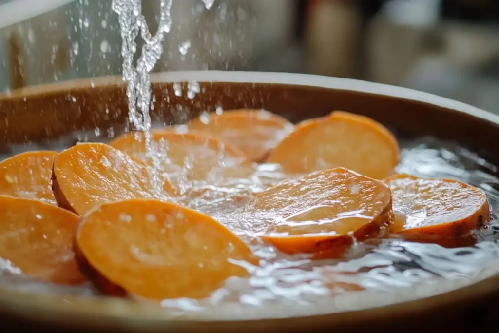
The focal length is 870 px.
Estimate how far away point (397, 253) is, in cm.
36.7
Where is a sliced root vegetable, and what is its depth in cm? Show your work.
Location: (159, 250)
Edges: (76, 238), (256, 264)
Size in the image = √((256 - 76)² + (264 - 238)²) = 182 px
Physical size ≈ 7.0 cm
Distance = focal length × physical size / size in the image = 870 × 7.0 / 182 = 33.5 cm
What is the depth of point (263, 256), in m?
0.358
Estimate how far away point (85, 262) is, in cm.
32.9
